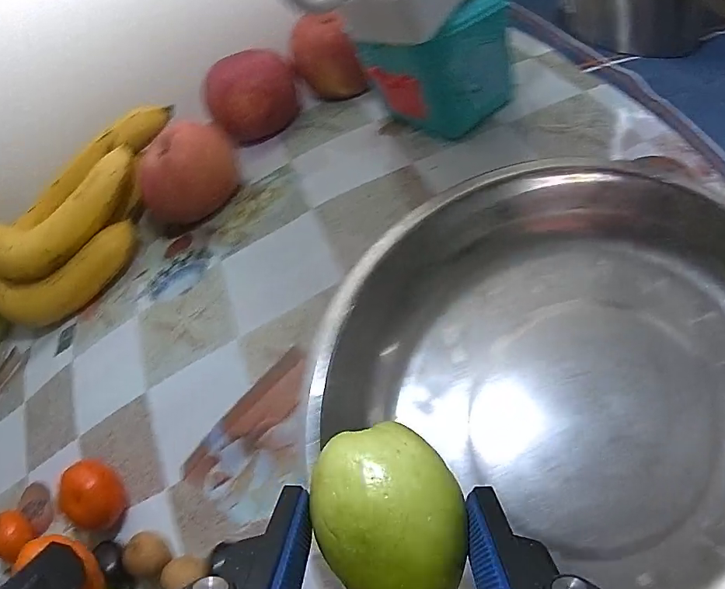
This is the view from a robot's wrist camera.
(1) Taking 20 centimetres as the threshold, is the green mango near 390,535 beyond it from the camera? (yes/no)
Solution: no
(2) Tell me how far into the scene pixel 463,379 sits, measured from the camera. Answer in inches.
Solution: Approximately 8.0 inches.
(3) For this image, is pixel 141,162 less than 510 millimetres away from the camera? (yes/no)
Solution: yes
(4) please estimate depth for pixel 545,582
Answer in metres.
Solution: Looks like 0.071 metres.
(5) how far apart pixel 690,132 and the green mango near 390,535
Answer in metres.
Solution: About 0.295 metres.
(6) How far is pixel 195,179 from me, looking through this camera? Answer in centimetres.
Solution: That's 29.5 centimetres.
